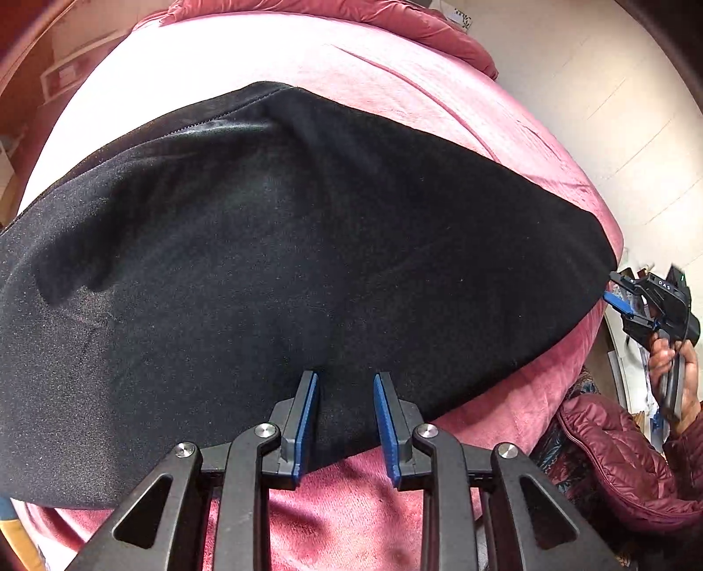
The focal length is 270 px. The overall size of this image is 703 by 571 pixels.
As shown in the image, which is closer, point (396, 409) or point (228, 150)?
point (396, 409)

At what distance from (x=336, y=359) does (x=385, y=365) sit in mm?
25

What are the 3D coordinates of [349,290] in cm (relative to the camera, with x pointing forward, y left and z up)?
(14.0, -0.2, 0.8)

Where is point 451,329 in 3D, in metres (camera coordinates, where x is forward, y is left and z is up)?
(0.141, -0.058, -0.013)

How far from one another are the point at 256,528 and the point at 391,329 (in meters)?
0.110

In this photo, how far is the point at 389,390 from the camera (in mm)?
102

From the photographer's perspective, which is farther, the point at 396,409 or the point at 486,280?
the point at 486,280

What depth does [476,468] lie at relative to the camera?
61 millimetres

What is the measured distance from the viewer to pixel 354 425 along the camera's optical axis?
4.63 inches

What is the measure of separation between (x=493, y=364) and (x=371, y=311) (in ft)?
0.264

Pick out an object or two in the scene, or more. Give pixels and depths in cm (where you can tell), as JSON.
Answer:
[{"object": "pink plush blanket", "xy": [352, 505]}, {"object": "black fleece pants", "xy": [286, 246], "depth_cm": 14.1}]

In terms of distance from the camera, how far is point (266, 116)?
0.540 feet

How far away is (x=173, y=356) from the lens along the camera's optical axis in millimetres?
112

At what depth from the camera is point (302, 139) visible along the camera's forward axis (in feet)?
0.533

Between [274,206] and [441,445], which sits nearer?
[441,445]

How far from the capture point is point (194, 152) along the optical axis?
13.9cm

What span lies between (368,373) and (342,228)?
0.262 ft

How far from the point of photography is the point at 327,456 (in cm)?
11.3
